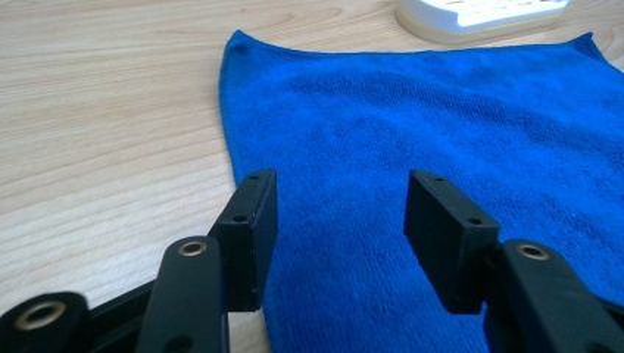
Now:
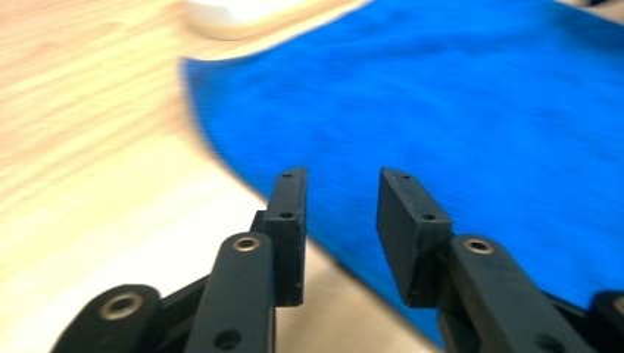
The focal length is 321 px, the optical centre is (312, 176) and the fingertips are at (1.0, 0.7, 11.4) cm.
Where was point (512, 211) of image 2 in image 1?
out of view
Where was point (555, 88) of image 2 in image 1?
out of view
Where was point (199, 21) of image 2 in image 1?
[412, 20]
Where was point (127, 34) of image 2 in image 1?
[352, 19]
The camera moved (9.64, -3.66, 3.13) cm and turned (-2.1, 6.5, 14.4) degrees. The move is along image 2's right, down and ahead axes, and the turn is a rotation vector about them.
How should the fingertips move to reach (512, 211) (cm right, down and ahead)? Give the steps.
Match in image 1: out of view, so can't triangulate
Depth by eye ≈ 15.0 cm
Right of the camera ≈ 9.5 cm
Down from the camera ≈ 1.6 cm
From the fingertips = (right, down, depth) - fingertips = (9.5, 1.6, 15.0) - (1.0, 0.7, 11.4) = (8.5, 0.9, 3.6) cm
Would the fingertips close on that exact spot? no
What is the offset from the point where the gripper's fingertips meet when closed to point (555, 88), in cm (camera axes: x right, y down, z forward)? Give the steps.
Match in image 1: out of view, so can't triangulate
Depth by eye ≈ 20.2 cm
Right of the camera ≈ 15.5 cm
Down from the camera ≈ -5.6 cm
From the fingertips = (right, down, depth) - fingertips = (15.5, -5.6, 20.2) - (1.0, 0.7, 11.4) = (14.5, -6.3, 8.8) cm
Would the fingertips close on that exact spot? no
